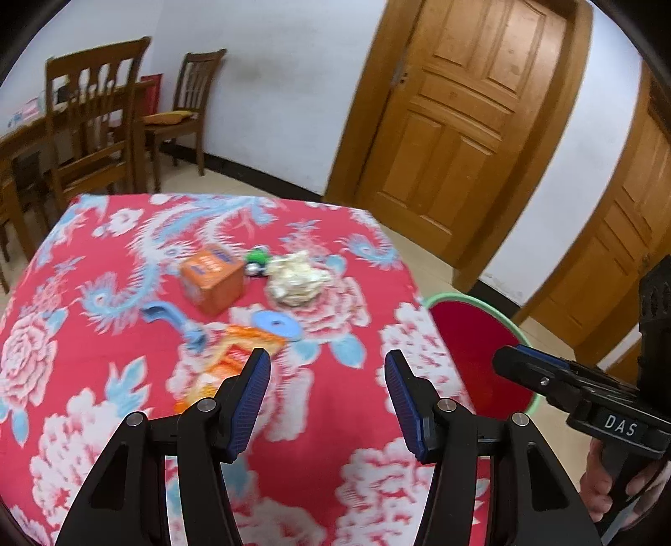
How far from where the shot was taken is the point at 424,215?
4.786 feet

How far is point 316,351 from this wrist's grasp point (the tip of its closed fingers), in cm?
10.9

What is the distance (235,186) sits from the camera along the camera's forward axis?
1.53 m

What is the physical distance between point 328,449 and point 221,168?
1896 mm

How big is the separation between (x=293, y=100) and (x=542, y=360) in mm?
1524

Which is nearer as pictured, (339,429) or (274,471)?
(274,471)

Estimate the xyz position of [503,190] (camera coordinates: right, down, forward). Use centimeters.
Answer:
(93.1, -51.6, 108.7)

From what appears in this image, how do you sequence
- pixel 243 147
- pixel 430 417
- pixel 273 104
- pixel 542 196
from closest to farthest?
pixel 430 417 < pixel 542 196 < pixel 273 104 < pixel 243 147

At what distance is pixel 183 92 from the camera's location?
119.2cm

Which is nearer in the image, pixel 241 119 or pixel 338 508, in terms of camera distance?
pixel 338 508

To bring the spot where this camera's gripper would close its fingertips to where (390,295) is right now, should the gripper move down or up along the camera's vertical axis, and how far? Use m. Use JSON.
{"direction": "up", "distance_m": 0.025}

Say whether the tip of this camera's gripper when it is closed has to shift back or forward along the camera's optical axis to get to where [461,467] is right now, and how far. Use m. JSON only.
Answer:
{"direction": "back", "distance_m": 0.082}

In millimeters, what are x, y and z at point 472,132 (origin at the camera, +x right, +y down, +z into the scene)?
(762, -829, 1047)

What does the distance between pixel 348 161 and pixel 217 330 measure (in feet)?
4.11

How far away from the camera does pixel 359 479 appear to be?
16.0cm

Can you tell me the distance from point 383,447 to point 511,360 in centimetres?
12.6

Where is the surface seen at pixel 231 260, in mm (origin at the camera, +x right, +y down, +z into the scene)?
(-91, -25, 228)

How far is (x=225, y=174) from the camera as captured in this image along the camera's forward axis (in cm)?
162.4

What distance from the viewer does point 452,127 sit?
3.593ft

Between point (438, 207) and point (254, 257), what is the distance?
139.3 cm

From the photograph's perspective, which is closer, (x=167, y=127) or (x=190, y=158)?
(x=167, y=127)

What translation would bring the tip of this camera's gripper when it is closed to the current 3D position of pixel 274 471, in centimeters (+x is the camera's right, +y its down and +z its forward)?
(-4.0, 9.9, 2.1)

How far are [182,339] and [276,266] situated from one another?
0.370 ft

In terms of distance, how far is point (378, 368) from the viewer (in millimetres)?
240

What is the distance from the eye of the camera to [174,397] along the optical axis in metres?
0.17

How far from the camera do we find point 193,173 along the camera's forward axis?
5.093 ft

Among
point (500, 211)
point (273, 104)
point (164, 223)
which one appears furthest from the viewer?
point (273, 104)
